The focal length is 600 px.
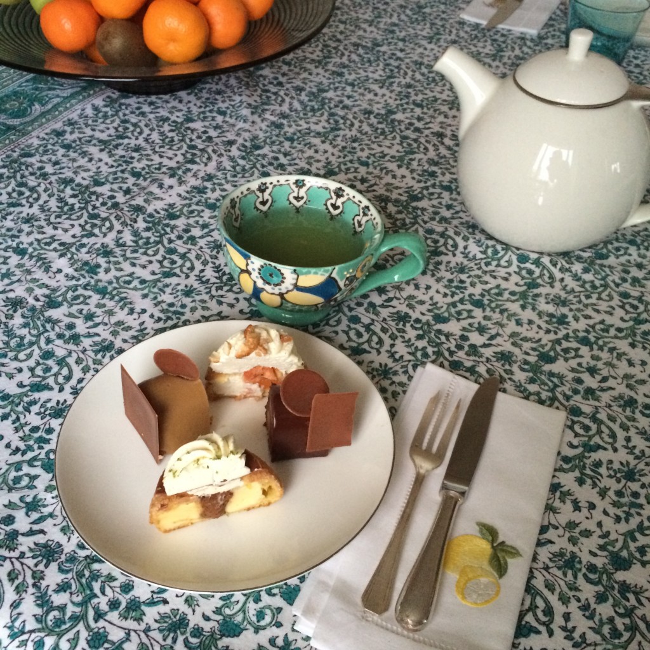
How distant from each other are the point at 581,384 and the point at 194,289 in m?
0.47

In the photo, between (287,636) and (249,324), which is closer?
(287,636)

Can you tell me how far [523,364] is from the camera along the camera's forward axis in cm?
68

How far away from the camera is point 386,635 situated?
1.52 feet

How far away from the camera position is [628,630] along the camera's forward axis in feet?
1.59

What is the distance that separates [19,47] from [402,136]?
619 millimetres

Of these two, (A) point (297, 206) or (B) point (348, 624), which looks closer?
(B) point (348, 624)

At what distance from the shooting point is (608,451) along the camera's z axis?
1.98 ft

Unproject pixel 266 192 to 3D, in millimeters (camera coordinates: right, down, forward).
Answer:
(-69, -156, 710)

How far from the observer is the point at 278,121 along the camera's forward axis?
41.1 inches

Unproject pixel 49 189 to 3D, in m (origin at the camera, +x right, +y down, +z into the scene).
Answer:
(-0.40, -0.20, 0.88)

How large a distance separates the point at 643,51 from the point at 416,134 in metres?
0.62

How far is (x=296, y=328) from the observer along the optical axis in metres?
0.69

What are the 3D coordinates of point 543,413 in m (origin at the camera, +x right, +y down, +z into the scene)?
(0.23, 0.09, 0.62)

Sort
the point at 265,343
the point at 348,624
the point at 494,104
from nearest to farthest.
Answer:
the point at 348,624, the point at 265,343, the point at 494,104

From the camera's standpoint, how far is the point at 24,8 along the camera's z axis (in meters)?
1.00

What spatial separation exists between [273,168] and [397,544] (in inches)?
24.8

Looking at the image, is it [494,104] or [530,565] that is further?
[494,104]

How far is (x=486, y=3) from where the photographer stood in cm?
140

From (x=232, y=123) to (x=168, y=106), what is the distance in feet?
0.41

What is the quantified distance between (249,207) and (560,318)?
40cm

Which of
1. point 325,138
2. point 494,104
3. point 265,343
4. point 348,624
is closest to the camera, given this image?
point 348,624

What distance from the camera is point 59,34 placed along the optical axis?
2.94 ft
